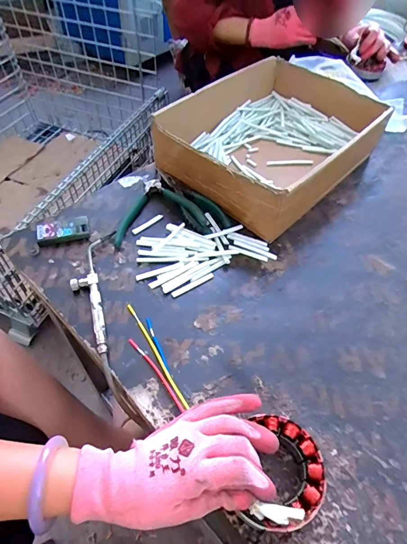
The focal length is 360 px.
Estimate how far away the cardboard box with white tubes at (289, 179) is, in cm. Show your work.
Edge pixels: (155, 162), (390, 107)
Physical size ≈ 38.9 cm
Size in pixels = √((390 − 155)² + (162 − 107)²) = 241 px
Depth = focal length × physical size / size in pixels = 360 × 38.9 / 241 = 58.1 cm
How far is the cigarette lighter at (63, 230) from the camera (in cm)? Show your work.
Edge pixels: (36, 236), (89, 226)
Physical size ≈ 7.4 cm
Size in pixels = √((89 − 36)² + (236 − 226)²) = 54 px
Depth = focal length × physical size / size in pixels = 360 × 7.4 / 54 = 49.3 cm
